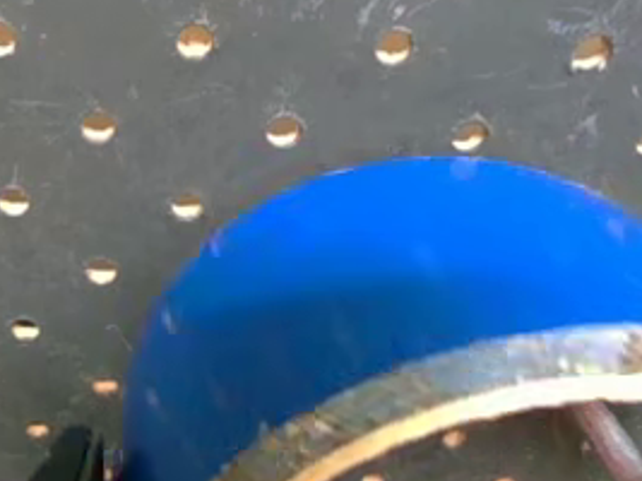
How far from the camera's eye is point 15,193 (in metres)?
0.108

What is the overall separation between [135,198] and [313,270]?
0.034 m

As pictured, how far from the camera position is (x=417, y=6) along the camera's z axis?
0.328ft

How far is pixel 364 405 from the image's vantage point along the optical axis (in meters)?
0.068

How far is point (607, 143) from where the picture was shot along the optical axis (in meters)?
0.116

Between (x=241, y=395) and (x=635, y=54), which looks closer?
(x=241, y=395)

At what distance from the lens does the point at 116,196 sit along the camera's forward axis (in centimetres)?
11.0

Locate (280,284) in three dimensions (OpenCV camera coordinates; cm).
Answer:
(-0.5, 0.5, 9.1)

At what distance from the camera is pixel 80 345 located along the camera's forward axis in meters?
0.127

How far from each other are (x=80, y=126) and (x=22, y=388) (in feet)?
0.177

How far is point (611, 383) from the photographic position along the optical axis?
0.068 meters

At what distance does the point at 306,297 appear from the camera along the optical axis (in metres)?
0.086

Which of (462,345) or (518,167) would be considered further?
(518,167)

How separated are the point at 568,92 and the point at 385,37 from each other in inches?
1.00

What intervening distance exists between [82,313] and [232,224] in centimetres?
3.0

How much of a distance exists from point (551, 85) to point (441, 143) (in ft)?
0.051

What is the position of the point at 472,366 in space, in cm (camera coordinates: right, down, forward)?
(1.2, 1.0, 6.7)

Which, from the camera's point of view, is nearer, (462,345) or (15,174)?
(462,345)

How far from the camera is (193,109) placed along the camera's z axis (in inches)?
4.09

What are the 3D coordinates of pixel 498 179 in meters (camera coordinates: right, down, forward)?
(0.022, -0.008, 0.107)
